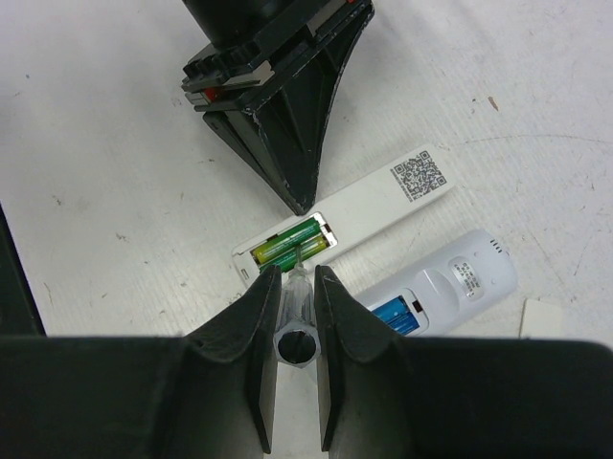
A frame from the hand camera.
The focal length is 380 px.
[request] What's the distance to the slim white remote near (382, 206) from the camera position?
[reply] 23.6 cm.
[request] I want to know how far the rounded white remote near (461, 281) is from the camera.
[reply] 22.5 cm.
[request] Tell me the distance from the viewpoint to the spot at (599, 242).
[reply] 25.3 cm.
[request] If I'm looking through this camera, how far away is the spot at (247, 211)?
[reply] 25.6 cm.
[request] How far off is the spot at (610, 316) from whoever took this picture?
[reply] 24.2 cm.
